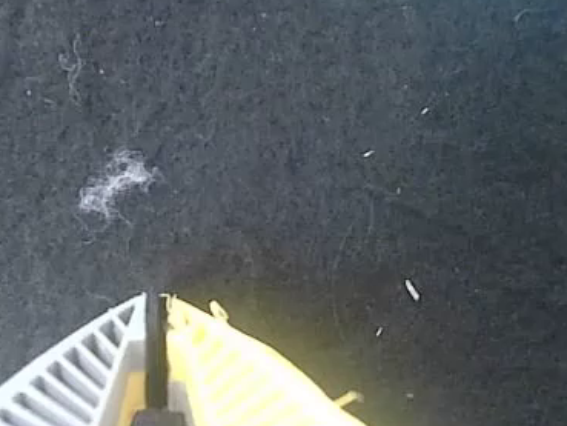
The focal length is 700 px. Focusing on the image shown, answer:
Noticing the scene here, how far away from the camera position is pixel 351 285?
0.142 m

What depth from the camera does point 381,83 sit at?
0.147 meters

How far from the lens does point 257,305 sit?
141 mm

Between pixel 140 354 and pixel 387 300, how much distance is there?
52mm

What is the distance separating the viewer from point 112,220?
0.468 feet

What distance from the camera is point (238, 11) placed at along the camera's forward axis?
0.149 m

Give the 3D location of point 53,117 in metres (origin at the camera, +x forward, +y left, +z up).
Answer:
(0.145, 0.049, 0.020)

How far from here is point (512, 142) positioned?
0.146 m

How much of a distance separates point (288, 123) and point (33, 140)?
5.4cm

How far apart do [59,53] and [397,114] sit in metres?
0.073

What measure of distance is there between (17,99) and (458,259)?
9.8cm

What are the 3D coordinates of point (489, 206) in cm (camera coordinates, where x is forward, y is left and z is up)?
(14.5, -4.1, 0.1)

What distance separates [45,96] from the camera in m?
0.146

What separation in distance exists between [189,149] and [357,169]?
0.035 m

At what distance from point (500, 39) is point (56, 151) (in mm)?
95

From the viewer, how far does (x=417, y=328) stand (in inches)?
5.56

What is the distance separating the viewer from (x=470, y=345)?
0.463 feet

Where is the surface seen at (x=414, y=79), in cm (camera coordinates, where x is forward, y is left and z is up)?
(14.8, -2.7, 2.8)
